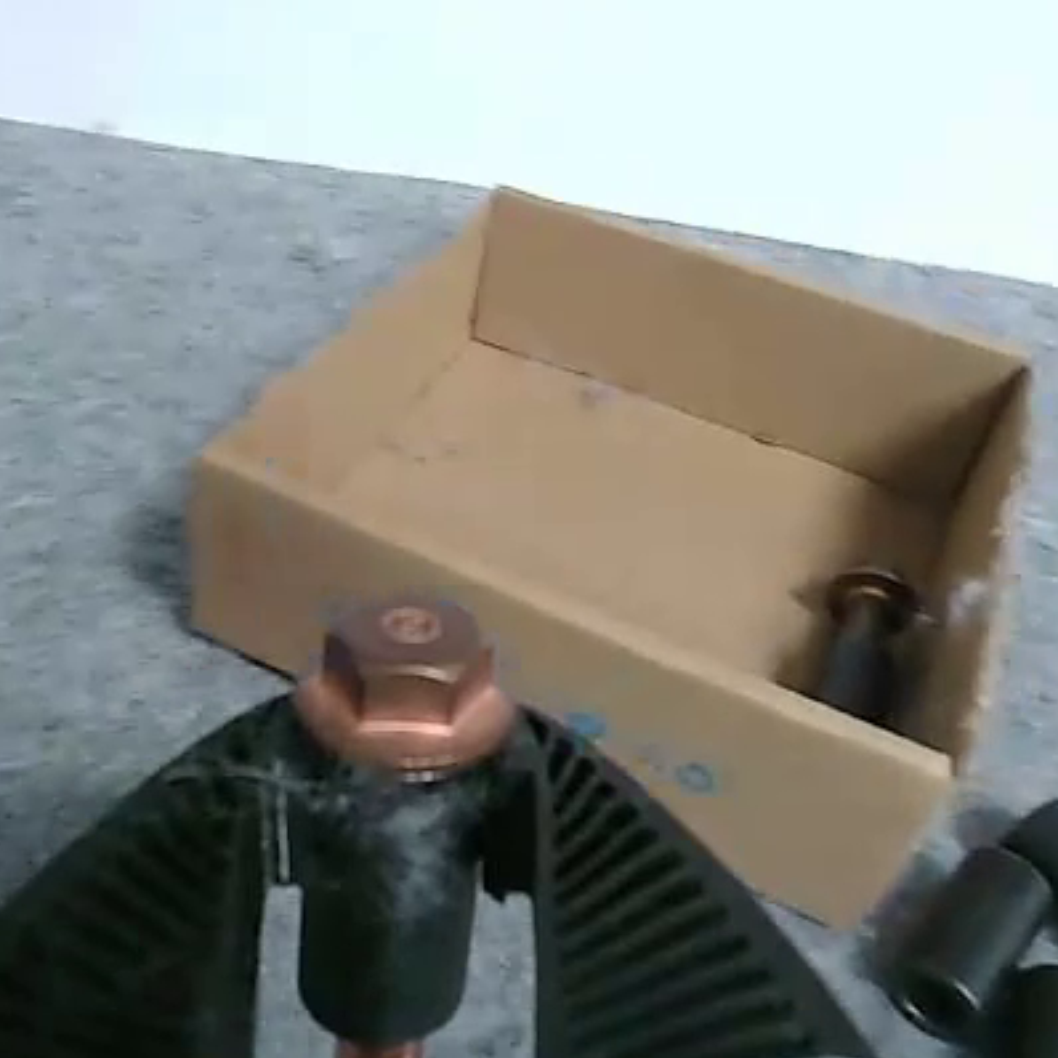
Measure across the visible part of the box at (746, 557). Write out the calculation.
True size: about 15.6 cm
Opposite edges: (312, 356), (989, 670)
Size in pixels = sqrt((989 - 312)^2 + (670 - 356)^2) = 746 px
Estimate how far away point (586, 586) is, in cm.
29.3
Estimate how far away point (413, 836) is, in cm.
10.9
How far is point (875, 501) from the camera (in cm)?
33.1
